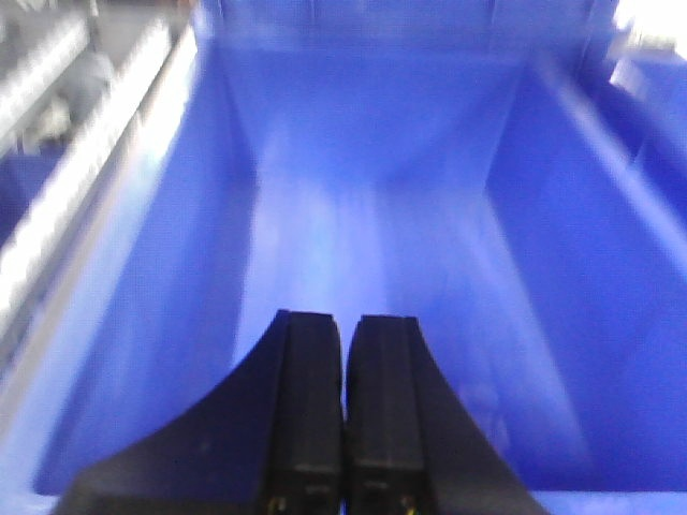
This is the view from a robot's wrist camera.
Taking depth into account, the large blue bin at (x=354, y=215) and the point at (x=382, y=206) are 4 cm apart.
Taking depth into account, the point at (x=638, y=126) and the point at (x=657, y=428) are 27 cm apart.
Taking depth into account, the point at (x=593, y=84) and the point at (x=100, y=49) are 86 cm apart.
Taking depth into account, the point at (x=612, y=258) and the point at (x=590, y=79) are 26 cm apart.
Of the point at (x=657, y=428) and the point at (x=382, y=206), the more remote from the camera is the point at (x=382, y=206).
